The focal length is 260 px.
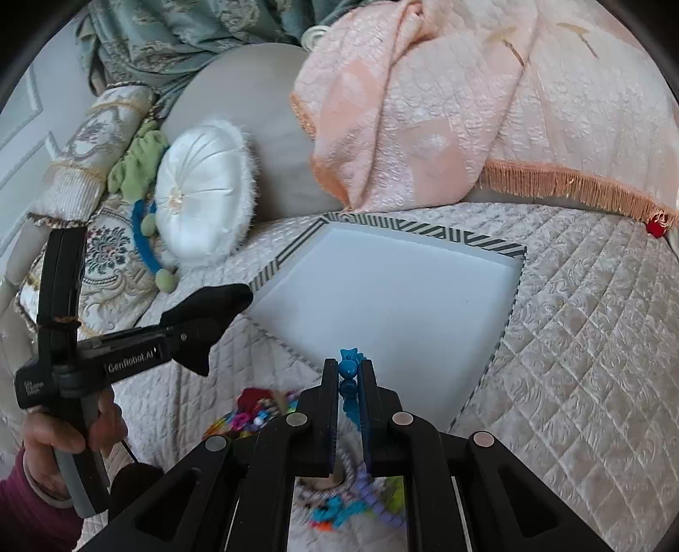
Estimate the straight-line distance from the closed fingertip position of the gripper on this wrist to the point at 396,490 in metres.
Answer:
0.117

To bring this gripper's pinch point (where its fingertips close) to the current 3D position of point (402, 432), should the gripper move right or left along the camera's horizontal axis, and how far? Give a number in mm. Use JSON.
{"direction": "right", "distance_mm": 17}

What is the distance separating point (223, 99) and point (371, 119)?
41.6cm

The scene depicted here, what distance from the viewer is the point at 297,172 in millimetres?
531

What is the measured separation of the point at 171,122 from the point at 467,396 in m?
1.021

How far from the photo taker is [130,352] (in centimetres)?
11.2

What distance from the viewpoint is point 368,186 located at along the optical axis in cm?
44.9

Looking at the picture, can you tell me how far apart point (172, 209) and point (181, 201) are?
4.9 cm

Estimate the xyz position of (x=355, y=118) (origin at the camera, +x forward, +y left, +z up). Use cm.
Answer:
(35.4, -2.3, 30.0)

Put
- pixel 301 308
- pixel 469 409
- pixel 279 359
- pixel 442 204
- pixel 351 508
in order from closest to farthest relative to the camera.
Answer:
pixel 351 508, pixel 469 409, pixel 279 359, pixel 301 308, pixel 442 204

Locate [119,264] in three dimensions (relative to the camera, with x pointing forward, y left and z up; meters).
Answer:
(0.546, 0.640, 0.107)

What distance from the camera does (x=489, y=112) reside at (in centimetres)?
25.0

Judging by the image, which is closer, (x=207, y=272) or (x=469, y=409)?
(x=469, y=409)

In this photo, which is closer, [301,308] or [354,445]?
[354,445]

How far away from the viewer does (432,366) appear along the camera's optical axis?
0.751 ft

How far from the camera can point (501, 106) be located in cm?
23.4

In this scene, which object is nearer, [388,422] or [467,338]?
[388,422]

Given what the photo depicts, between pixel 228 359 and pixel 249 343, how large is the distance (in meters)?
0.039

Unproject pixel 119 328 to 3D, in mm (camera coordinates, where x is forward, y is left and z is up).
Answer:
(523, 610, -74)

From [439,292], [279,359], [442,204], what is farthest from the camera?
[442,204]

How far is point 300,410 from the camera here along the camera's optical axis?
85mm

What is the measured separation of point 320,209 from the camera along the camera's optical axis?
582 millimetres

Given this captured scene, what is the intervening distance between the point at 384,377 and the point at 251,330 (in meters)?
0.215

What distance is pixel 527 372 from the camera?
18.8 centimetres

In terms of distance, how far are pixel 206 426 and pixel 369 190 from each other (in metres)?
0.463

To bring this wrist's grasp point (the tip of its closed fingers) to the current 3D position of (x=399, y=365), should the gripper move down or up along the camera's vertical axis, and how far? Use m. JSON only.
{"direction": "down", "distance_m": 0.025}

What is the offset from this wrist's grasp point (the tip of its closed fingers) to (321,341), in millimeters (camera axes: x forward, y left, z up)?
(169, 24, -10)
